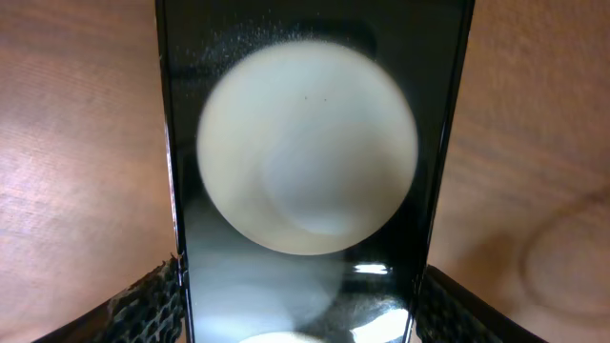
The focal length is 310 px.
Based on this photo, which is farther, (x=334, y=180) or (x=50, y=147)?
(x=50, y=147)

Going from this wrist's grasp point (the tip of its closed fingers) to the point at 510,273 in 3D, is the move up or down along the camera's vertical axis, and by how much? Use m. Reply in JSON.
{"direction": "down", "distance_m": 0.047}

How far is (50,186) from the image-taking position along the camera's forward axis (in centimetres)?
21.4

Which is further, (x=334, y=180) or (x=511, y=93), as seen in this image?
(x=511, y=93)

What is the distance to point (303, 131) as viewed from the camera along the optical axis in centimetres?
8.4

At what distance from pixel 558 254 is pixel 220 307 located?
0.27m

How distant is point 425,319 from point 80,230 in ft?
0.79

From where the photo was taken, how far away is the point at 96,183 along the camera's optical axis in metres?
0.21

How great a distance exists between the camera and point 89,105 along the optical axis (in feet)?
0.65

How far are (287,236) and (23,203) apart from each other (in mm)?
233

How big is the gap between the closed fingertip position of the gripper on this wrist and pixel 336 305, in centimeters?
1.4

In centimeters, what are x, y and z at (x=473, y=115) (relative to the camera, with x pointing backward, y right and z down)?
(-20.3, 11.1, -3.7)

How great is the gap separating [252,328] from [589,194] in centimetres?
25.8

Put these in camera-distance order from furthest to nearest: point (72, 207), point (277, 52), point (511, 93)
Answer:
point (72, 207) > point (511, 93) > point (277, 52)

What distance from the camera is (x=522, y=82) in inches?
7.77

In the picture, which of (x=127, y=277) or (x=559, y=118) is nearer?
(x=559, y=118)

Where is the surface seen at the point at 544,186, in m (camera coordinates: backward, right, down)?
(-0.220, 0.171, 0.010)

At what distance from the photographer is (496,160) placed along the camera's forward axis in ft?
0.70

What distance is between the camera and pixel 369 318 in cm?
9.9

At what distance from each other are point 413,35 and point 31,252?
11.60 inches

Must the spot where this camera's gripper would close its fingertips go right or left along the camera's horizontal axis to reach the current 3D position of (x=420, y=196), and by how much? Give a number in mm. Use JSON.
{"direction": "right", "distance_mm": 34}

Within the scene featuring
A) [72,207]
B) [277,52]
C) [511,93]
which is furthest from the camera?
[72,207]

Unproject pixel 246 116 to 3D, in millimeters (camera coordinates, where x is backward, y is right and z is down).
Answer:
(-83, -16, -15)

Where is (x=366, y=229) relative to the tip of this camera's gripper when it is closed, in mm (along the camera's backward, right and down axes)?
(4, 19, -17)

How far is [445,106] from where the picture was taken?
8.3 centimetres

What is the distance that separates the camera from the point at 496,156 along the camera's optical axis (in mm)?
212

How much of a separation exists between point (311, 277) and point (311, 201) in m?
0.03
